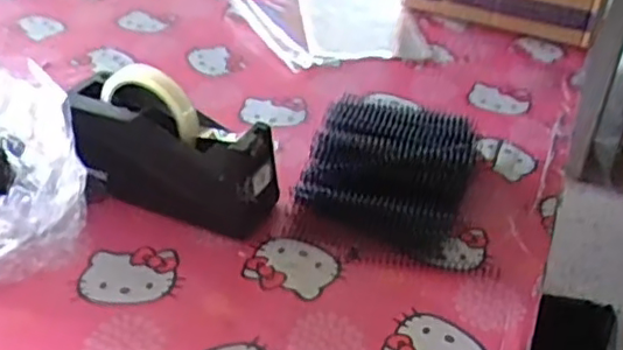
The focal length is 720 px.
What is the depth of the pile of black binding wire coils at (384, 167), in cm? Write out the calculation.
Opposite edges: (312, 139), (463, 197)
True span ≈ 16.9 cm
Span in pixels = √((463 − 312)² + (197 − 139)²) = 162 px
Depth = focal length × true span ÷ span in pixels = 720 × 16.9 ÷ 162 = 75.1 cm
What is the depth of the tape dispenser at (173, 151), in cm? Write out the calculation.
Opposite edges: (69, 93), (278, 199)
True span ≈ 22.1 cm
Span in pixels = √((278 − 69)² + (199 − 93)²) = 234 px
Depth = focal length × true span ÷ span in pixels = 720 × 22.1 ÷ 234 = 68.0 cm
